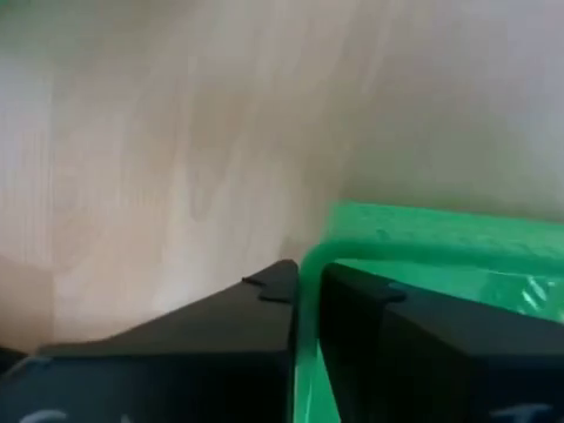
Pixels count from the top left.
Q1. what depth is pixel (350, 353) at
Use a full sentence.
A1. Measured from the camera, pixel (350, 353) is 2.6 inches away.

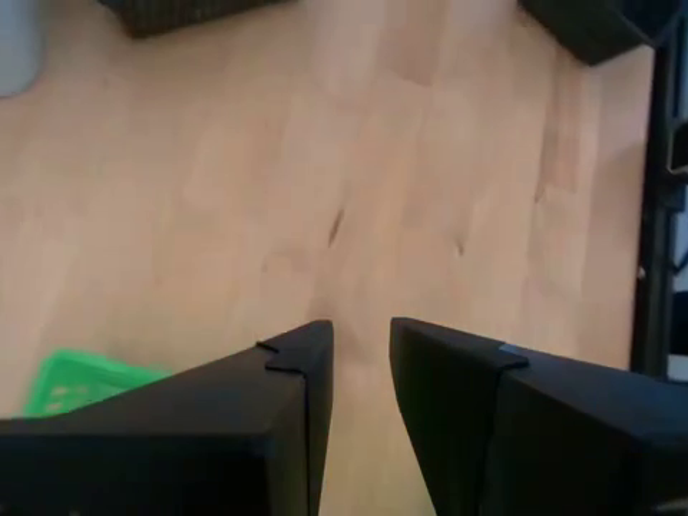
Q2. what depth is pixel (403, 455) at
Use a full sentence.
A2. Measured from the camera, pixel (403, 455) is 11.3 inches away.

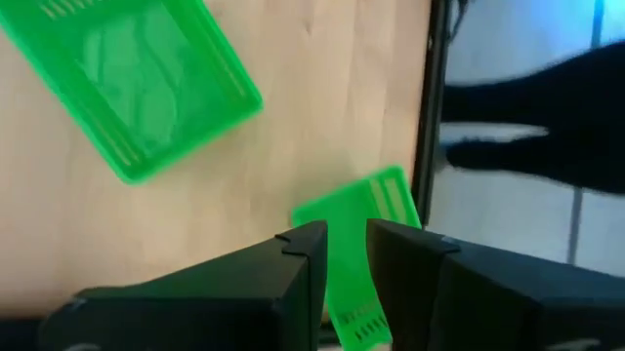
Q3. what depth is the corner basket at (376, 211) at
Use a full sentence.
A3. Measured from the camera, the corner basket at (376, 211) is 12.9 inches away.

